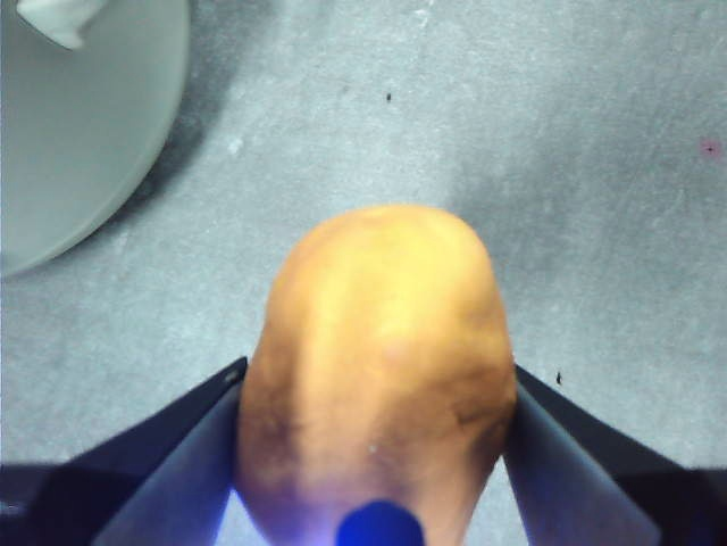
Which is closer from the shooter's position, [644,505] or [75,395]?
[644,505]

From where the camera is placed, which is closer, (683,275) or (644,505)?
(644,505)

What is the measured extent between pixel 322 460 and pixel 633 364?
206 mm

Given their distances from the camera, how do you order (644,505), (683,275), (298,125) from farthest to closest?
(298,125)
(683,275)
(644,505)

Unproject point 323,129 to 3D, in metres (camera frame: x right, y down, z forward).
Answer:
(-0.027, -0.076, 0.275)

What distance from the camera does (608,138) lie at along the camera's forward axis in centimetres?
25.4

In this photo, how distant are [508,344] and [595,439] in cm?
2.5

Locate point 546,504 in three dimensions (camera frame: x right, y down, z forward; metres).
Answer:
(0.033, 0.045, 0.099)

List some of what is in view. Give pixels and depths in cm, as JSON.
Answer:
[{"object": "potato", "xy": [382, 340], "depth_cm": 8.7}]

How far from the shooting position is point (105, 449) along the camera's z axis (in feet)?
0.277

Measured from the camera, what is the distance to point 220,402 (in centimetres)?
10.4

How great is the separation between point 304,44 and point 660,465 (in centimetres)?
26.5

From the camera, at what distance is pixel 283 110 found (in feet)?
0.914

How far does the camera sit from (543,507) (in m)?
0.100

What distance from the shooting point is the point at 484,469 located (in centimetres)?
9.9

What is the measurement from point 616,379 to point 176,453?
21.7 cm

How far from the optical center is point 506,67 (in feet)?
0.869

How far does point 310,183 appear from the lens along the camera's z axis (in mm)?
273
